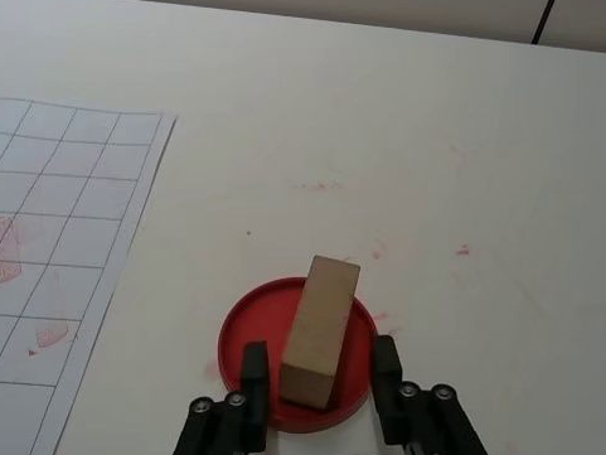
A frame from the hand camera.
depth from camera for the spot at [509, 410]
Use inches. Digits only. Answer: 8.0
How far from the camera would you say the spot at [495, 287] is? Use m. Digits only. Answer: 0.242
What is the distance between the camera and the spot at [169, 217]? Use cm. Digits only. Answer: 25.6
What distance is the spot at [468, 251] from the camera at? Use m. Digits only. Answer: 0.253
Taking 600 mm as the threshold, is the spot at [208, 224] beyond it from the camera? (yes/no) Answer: No.
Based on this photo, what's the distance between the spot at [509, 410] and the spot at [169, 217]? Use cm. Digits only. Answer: 18.2
